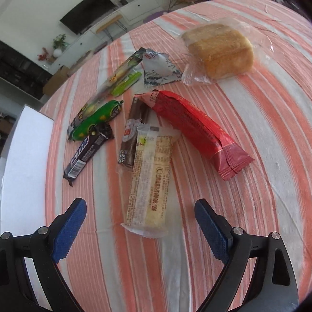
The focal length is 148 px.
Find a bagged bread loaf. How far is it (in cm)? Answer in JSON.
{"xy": [221, 55], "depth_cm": 9.9}
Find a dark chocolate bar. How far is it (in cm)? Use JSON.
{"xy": [87, 151], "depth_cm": 18.7}
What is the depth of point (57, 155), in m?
0.268
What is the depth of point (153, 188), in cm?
13.5
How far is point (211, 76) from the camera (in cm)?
12.1
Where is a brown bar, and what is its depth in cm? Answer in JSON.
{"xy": [134, 129], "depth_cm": 15.4}
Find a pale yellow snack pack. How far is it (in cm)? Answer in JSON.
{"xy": [151, 177], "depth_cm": 13.8}
